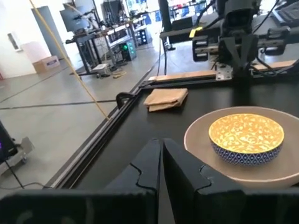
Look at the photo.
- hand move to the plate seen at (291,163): 237 mm right, 136 mm down, 189 mm forward
